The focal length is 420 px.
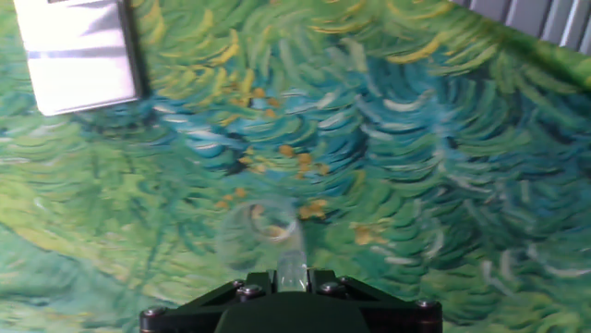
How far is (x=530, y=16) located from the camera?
1.366ft

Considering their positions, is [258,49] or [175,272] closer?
[258,49]

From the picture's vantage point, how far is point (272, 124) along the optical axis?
0.43 m

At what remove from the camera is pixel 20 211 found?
0.46 m

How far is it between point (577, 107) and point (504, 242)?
15.6cm

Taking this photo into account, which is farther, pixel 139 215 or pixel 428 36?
pixel 139 215

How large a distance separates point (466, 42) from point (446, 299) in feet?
0.89

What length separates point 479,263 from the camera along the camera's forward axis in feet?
1.48

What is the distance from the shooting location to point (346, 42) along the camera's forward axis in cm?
42.1

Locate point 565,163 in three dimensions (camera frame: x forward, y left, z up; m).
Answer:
(0.432, -0.276, -0.001)

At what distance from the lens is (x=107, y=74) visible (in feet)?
1.37

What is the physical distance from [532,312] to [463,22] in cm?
31.6

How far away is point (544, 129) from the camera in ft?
1.41

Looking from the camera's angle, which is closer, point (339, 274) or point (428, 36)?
point (428, 36)

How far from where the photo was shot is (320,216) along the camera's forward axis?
0.45 metres

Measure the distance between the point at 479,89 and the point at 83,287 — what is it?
18.63 inches

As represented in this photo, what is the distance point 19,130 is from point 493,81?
1.621 ft

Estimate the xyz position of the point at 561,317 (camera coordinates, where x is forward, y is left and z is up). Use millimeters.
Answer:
(455, -287, -169)

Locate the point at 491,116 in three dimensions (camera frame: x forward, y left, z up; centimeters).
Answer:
(42.8, -19.8, 4.7)

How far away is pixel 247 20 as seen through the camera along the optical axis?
0.42 metres

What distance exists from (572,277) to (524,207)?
9.6cm
